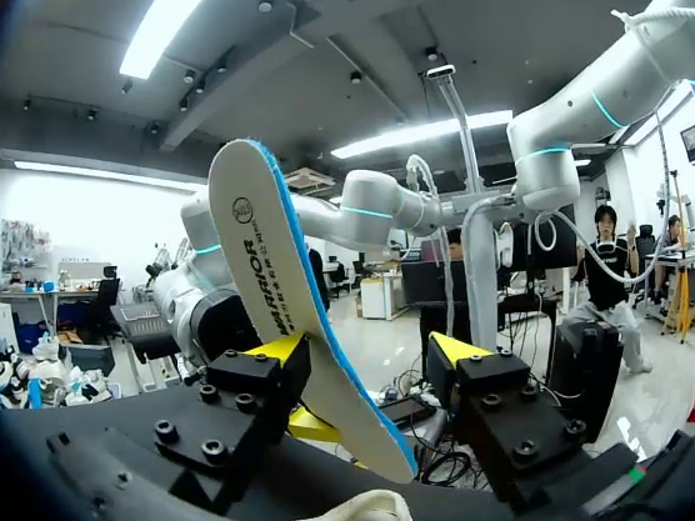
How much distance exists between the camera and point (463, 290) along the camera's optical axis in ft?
3.987

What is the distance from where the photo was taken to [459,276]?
1.199 m

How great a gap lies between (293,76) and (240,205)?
3601mm

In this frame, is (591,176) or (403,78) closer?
(403,78)

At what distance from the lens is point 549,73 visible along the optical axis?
215.6 centimetres

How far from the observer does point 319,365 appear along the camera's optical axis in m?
0.130

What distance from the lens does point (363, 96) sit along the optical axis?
3280 millimetres

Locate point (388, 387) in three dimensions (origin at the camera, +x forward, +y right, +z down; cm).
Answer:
(186.4, 29.5, 99.3)

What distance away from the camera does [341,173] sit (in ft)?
16.982

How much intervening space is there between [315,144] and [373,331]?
3454 millimetres

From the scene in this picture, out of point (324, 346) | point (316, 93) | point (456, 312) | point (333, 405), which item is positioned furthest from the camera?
point (316, 93)

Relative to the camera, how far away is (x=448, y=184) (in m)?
4.962

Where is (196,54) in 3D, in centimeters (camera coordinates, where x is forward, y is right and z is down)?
(198.4, -184.3, -231.9)

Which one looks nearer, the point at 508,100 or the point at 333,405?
the point at 333,405

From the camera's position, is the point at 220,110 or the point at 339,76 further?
the point at 220,110

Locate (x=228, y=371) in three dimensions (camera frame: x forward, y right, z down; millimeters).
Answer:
(78, -41, 38)

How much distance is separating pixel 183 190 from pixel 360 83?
3652 millimetres

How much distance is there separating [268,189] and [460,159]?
17.234 feet

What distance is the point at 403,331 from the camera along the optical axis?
3.371 metres

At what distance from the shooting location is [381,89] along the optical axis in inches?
122.01

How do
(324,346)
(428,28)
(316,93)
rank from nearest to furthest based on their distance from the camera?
(324,346) → (428,28) → (316,93)

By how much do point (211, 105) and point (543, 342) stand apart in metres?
4.624

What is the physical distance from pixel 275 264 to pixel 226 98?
3.412 meters
